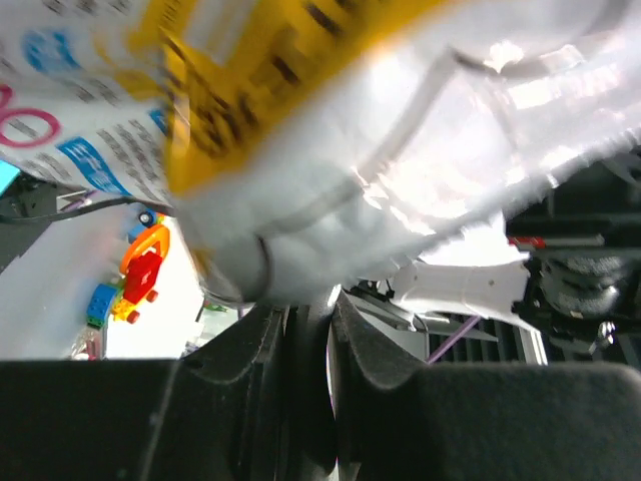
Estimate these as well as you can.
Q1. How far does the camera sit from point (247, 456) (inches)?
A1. Approx. 2.4 inches

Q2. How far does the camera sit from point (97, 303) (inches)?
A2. Approx. 27.8 inches

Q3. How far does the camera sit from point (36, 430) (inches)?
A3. Approx. 1.2 inches

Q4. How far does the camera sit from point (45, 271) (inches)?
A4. Approx. 18.3 inches

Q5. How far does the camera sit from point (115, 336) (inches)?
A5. Approx. 35.3 inches

